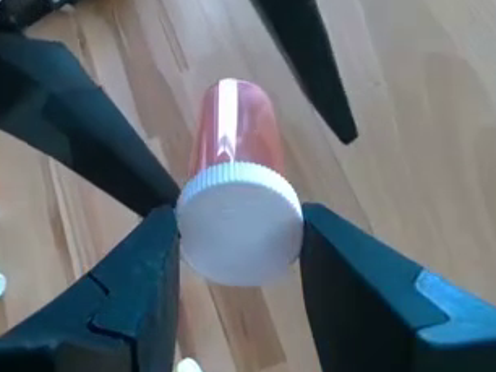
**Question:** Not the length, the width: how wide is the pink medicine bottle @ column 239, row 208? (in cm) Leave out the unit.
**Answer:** 2.0

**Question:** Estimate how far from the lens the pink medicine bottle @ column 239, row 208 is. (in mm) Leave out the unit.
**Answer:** 101

